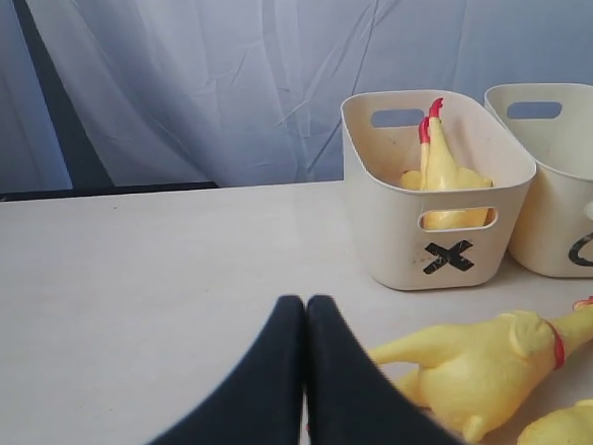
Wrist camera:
Taking depth into account, the point at column 206, row 55 and the point at column 391, row 197 are 0.454 metres apart.
The distance of the point at column 319, row 258 from the point at column 576, row 251 is about 0.284 metres.
The point at column 151, row 66 appears at a camera distance of 0.814 metres.
The vector from the point at column 358, row 371 to the point at column 309, row 322 has a length of 0.020 metres.
The range from the camera to the point at column 391, row 197 is 0.482 metres.
The picture puts the point at column 206, row 55 at a depth of 0.786 metres.
The estimated depth of the point at column 309, row 322 from the camera is 0.101 metres.
